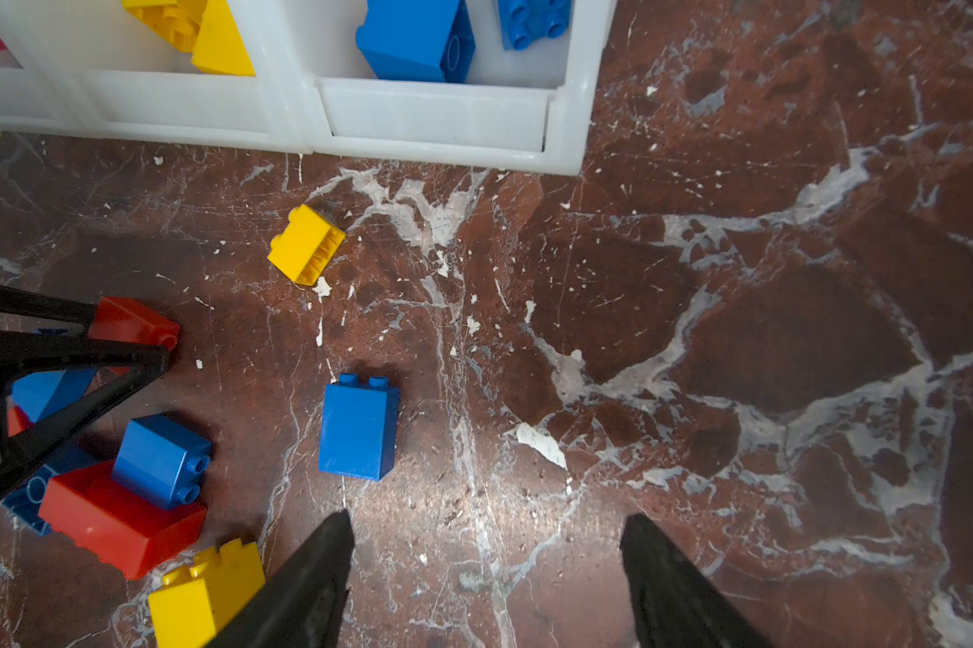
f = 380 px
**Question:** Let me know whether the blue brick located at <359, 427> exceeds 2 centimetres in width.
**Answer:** yes

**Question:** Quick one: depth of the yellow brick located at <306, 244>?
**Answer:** about 18.4 centimetres

